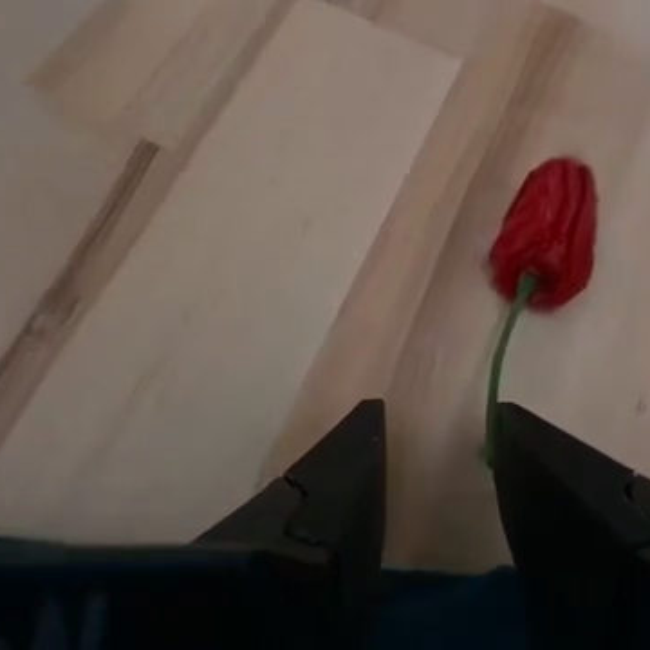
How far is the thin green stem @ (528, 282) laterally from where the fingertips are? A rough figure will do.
2cm to the right.
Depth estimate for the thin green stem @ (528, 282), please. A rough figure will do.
12cm.
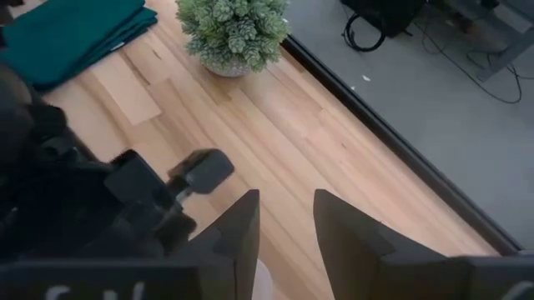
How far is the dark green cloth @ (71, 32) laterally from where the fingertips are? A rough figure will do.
29cm to the left.
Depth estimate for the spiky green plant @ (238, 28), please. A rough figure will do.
33cm.
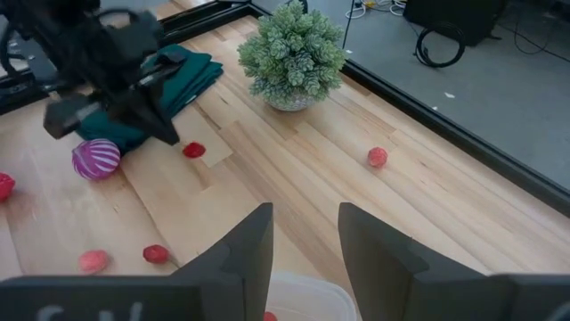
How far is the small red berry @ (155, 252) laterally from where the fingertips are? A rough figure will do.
15cm to the left.
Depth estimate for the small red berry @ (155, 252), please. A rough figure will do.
31cm.
